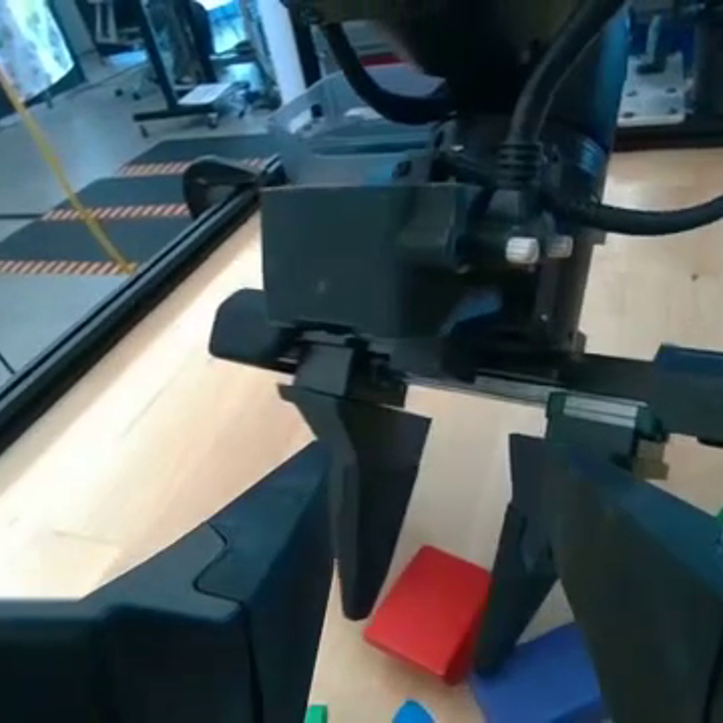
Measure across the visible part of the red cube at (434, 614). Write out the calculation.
True size ≈ 3.6 cm
Opposite edges: (410, 662), (462, 561)
Apparent size = √((462 − 410)² + (662 − 561)²) = 114 px
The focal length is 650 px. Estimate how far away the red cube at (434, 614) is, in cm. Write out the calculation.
Distance from the camera = focal length × true size / apparent size = 650 × 3.6 / 114 = 20.5 cm
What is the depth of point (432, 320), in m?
0.143
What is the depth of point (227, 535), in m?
0.072
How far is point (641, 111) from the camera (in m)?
0.511
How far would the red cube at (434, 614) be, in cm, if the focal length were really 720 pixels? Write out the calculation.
Distance from the camera = focal length × true size / apparent size = 720 × 3.6 / 114 = 22.7 cm
